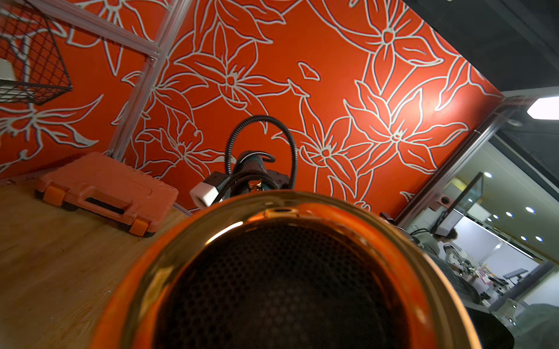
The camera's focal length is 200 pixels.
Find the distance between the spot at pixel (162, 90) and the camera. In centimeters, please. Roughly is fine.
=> 69 cm.
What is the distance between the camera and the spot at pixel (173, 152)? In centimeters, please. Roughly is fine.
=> About 75 cm from the camera.
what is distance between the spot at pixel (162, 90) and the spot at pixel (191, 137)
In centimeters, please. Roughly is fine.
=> Estimated: 18 cm.
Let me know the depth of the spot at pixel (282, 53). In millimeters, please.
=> It's roughly 641 mm from the lens.
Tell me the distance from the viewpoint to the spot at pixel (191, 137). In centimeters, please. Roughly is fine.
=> Roughly 73 cm from the viewpoint.
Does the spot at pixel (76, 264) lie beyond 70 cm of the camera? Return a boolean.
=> False
